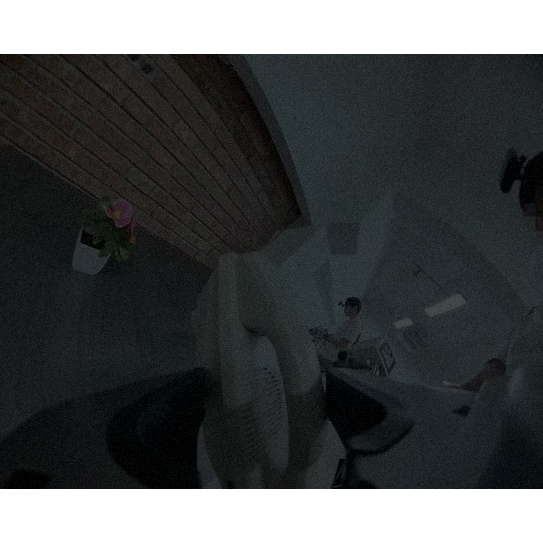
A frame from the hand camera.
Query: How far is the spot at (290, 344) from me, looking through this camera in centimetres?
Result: Relative to the camera, the spot at (290, 344) sits at a depth of 8.9 cm.
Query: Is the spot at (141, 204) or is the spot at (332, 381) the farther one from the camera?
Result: From the camera's viewpoint, the farther of the spot at (141, 204) and the spot at (332, 381) is the spot at (141, 204).
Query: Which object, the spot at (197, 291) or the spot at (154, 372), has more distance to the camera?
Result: Between the spot at (197, 291) and the spot at (154, 372), the more distant from the lens is the spot at (197, 291).
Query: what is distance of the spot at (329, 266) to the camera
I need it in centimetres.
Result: Seen from the camera, the spot at (329, 266) lies at a depth of 160.9 cm.
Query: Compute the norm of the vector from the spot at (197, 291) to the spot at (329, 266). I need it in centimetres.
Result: Straight-line distance, the spot at (197, 291) to the spot at (329, 266): 134.9 cm.
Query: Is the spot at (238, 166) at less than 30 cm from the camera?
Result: No.
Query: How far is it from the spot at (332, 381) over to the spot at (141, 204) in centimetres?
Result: The distance of the spot at (332, 381) from the spot at (141, 204) is about 77.7 cm.
